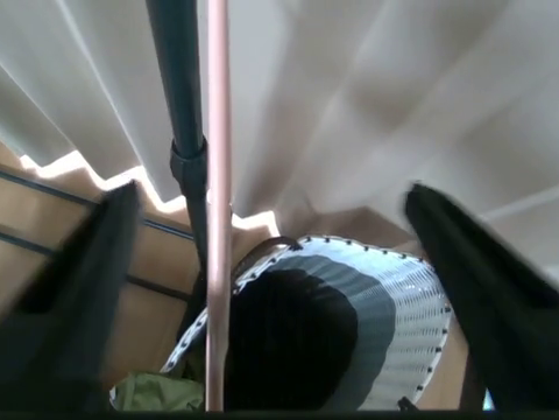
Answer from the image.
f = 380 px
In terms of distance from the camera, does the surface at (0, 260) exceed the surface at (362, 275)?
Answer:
Yes
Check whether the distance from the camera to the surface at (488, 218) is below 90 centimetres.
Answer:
Yes
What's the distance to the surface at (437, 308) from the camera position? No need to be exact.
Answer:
Somewhere near 68 centimetres.
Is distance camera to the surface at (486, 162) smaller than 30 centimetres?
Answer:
No
